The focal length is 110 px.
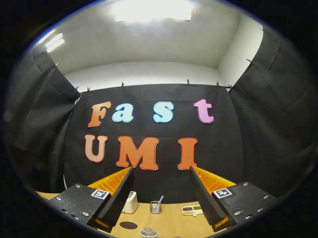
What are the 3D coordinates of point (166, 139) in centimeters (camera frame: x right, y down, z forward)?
(6.0, 17.2, 79.9)

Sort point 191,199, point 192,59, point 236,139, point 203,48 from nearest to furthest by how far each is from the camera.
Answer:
point 191,199 < point 236,139 < point 203,48 < point 192,59

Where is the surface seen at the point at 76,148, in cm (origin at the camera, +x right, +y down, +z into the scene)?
(-80.5, 31.3, 79.3)

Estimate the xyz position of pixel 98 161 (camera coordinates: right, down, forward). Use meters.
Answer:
(-0.513, 0.400, 0.739)

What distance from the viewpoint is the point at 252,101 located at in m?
0.706

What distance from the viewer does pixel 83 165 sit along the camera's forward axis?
2.359ft

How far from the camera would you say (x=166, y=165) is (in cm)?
70.6

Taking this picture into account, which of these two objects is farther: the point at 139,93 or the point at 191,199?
the point at 139,93

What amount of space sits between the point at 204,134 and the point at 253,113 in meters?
0.521

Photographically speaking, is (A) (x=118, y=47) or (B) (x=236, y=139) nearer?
(B) (x=236, y=139)

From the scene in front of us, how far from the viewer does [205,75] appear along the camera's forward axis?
1.836m

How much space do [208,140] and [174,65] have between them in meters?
1.892

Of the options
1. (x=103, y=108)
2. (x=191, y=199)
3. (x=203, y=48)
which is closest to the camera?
(x=191, y=199)

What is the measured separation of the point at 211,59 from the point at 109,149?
249.6 cm

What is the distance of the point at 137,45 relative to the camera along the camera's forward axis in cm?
160.0

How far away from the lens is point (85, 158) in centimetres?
75.1

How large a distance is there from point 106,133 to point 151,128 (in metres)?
0.392

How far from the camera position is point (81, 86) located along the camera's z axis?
5.682 feet

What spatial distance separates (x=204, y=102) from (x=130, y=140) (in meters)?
0.763

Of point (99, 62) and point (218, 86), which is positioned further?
point (99, 62)

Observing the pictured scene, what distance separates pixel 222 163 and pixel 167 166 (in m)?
0.428

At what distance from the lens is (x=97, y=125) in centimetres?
90.3

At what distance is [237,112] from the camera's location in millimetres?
895
